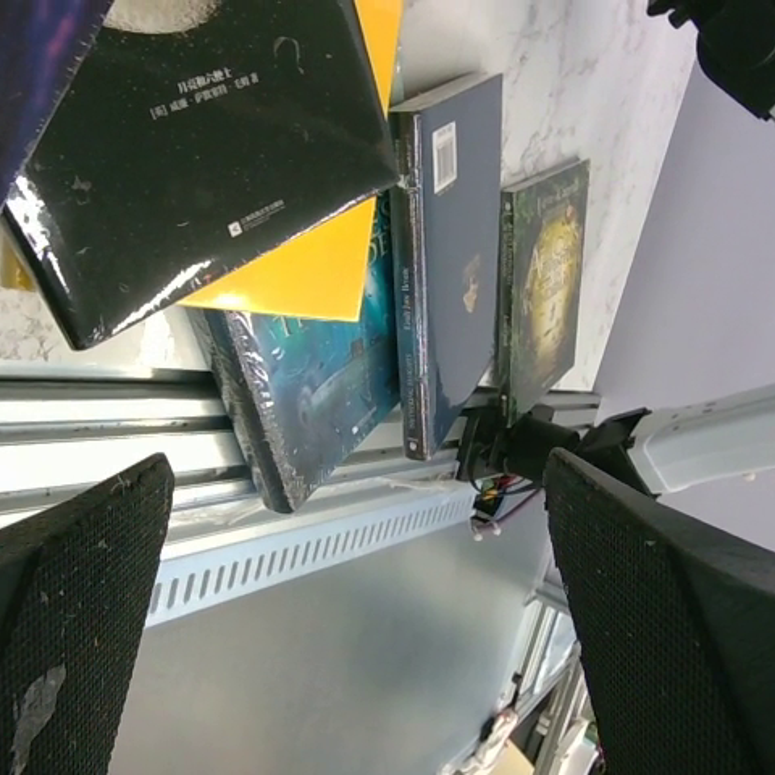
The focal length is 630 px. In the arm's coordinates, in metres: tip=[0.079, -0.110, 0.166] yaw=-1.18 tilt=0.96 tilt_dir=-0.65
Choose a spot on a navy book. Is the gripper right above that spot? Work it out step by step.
Navy book: pixel (446, 128)
Where the gripper would land: (26, 322)
Offset right in the image ≈ 0.218 m
Offset up in the image ≈ 0.060 m
Image right, in the arm's axes = (cos(yaw), sin(yaw)) = (cos(-1.18), sin(-1.18)) = (0.381, -0.925)
Image up, in the arm's axes = (-sin(yaw), cos(yaw)) = (0.925, 0.381)
Move = offset right × image right + offset up × image up = 0.218 × (0.381, -0.925) + 0.060 × (0.925, 0.381) = (0.139, -0.179) m
New position = tip + move = (0.079, -0.110) + (0.139, -0.179) = (0.218, -0.289) m
Distance to move = √(0.139² + (-0.179)²) = 0.227 m
Lined up (within 0.02 m)? 0.227 ≥ 0.02, so no
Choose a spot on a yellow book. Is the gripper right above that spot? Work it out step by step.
Yellow book: pixel (314, 275)
Where the gripper would land: (26, 322)
Offset right in the image ≈ 0.099 m
Offset up in the image ≈ 0.007 m
Image right, in the arm's axes = (cos(yaw), sin(yaw)) = (cos(-1.18), sin(-1.18)) = (0.381, -0.925)
Image up, in the arm's axes = (-sin(yaw), cos(yaw)) = (0.925, 0.381)
Move = offset right × image right + offset up × image up = 0.099 × (0.381, -0.925) + 0.007 × (0.925, 0.381) = (0.044, -0.089) m
New position = tip + move = (0.079, -0.110) + (0.044, -0.089) = (0.123, -0.199) m
Distance to move = √(0.044² + (-0.089)²) = 0.099 m
Lined up (within 0.02 m)? 0.099 ≥ 0.02, so no
